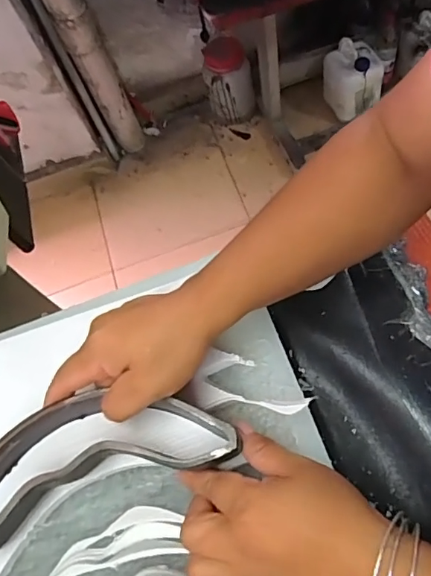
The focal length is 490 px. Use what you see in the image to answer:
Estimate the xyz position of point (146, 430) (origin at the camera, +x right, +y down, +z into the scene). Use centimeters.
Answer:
(-4.8, 10.3, 37.4)

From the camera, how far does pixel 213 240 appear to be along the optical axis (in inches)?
67.44

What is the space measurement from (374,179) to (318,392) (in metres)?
0.190

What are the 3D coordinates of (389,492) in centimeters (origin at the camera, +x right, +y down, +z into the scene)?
(13.8, 15.9, 37.8)

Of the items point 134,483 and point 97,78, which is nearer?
point 134,483

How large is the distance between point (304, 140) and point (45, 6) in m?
0.916

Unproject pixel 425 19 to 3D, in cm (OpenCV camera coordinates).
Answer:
(77.0, -98.7, 163.6)

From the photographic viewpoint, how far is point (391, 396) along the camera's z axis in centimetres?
39.6

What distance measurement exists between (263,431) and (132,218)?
1485mm

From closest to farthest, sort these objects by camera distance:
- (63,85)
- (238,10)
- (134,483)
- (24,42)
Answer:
(134,483)
(238,10)
(24,42)
(63,85)

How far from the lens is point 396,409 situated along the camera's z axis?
0.393 m

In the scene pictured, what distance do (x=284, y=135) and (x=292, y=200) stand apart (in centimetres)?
148.4

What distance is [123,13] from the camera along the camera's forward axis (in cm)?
158.5

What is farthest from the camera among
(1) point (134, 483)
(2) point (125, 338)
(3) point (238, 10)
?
(3) point (238, 10)

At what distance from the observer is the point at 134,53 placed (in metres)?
1.716

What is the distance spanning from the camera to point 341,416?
1.339 ft

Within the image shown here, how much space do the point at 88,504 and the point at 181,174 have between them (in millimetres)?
1596

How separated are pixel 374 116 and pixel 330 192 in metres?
0.065

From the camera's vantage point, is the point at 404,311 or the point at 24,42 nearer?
the point at 404,311

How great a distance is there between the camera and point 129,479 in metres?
0.391

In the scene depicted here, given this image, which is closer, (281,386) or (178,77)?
(281,386)

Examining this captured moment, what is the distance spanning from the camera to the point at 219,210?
1778mm

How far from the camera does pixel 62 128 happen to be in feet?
5.666
